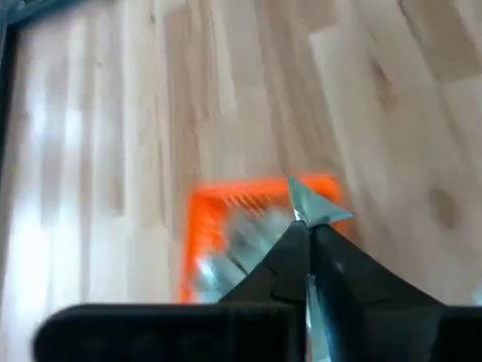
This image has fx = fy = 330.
The orange bin near (x=254, y=195) sits 14 centimeters from the gripper's fingertips.
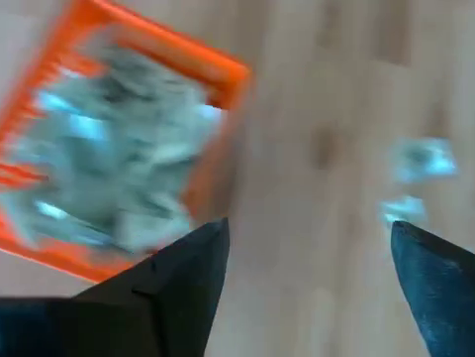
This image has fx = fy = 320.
The orange bin near (x=177, y=51) sits 16 centimeters from the gripper's fingertips.
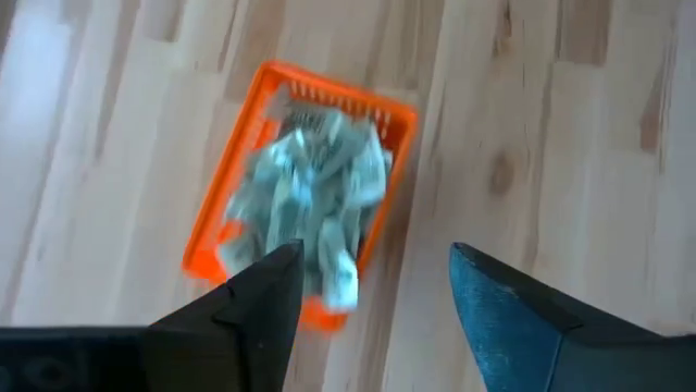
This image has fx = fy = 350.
The orange bin near (x=315, y=88) sits 16 centimeters from the gripper's fingertips.
